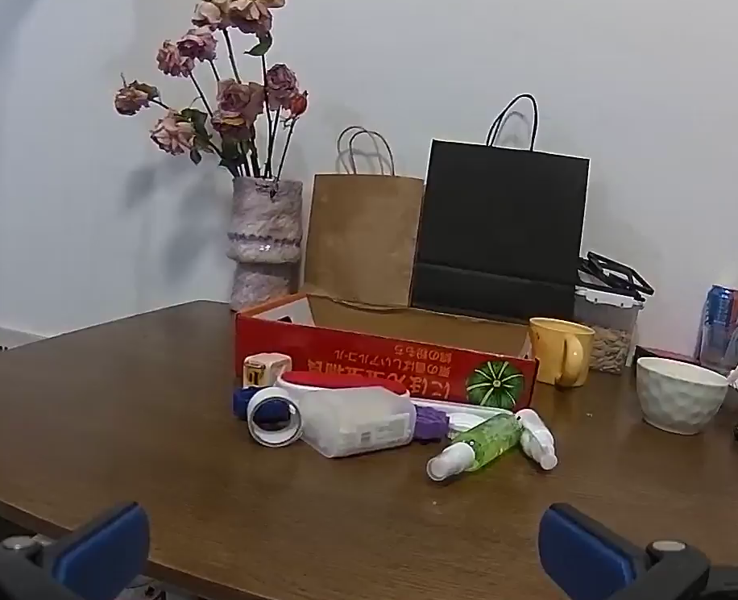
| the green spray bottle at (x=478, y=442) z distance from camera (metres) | 0.482 |
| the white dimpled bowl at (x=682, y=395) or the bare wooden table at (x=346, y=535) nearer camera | bare wooden table |
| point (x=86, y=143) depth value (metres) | 1.257 |
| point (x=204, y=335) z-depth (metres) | 0.857 |
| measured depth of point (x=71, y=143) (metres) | 1.271 |
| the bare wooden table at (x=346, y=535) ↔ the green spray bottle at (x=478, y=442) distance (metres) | 0.163 |
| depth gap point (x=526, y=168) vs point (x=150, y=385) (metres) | 0.298 |
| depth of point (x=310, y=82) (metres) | 1.098 |
